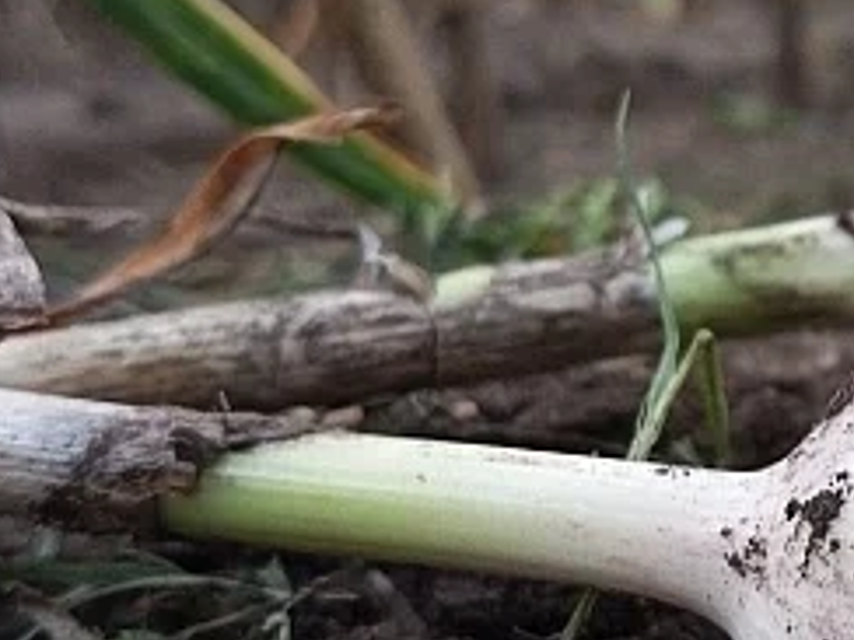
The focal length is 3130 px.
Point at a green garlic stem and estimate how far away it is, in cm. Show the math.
Location: (481, 512)
Endpoints: (166, 505), (733, 526)
Size in pixels = sqrt((733 - 166)**2 + (526 - 505)**2) = 567 px
Actual size ~ 5.0 cm
Depth = focal length * actual size / size in pixels = 3130 * 5.0 / 567 = 27.6 cm
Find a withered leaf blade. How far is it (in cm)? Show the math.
Location: (218, 204)
Endpoints: (50, 320), (386, 106)
Size in pixels = sqrt((386 - 50)**2 + (320 - 106)**2) = 398 px
Actual size ~ 4.1 cm
Depth = focal length * actual size / size in pixels = 3130 * 4.1 / 398 = 32.2 cm
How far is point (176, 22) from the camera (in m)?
0.337
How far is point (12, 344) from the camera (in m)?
0.310
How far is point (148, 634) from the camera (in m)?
0.295
